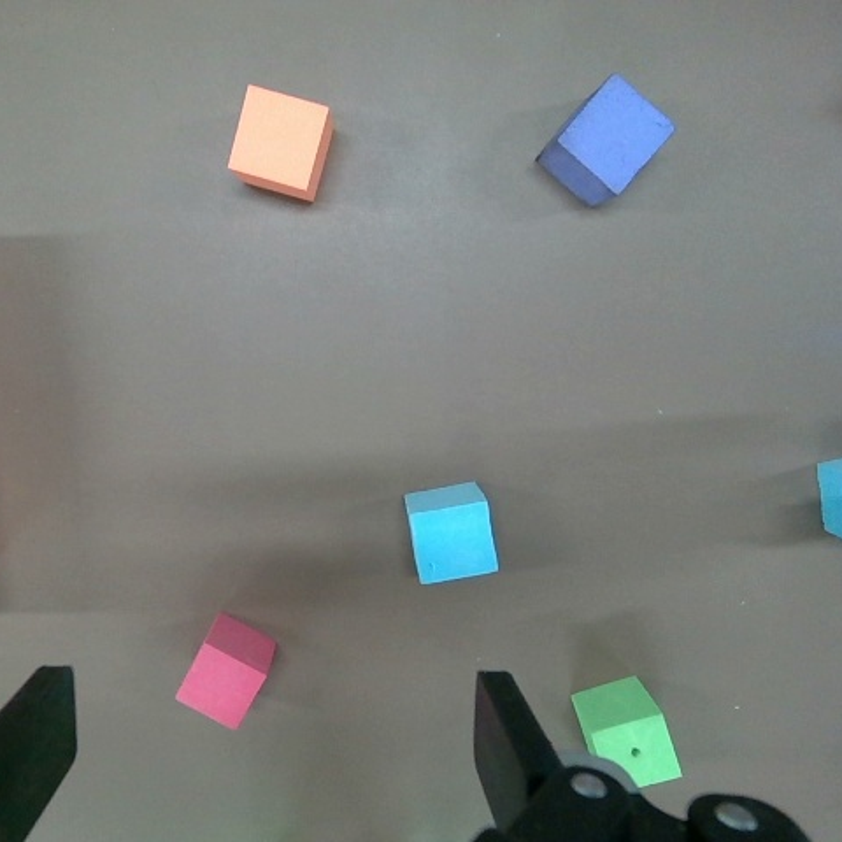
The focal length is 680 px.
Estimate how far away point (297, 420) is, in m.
0.581
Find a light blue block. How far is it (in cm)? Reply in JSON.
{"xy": [449, 518], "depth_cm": 52.8}
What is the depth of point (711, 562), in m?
0.581
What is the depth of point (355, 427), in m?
0.579
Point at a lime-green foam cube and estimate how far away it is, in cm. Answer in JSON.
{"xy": [625, 732], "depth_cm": 55.3}
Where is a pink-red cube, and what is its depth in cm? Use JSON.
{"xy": [228, 674], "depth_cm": 56.1}
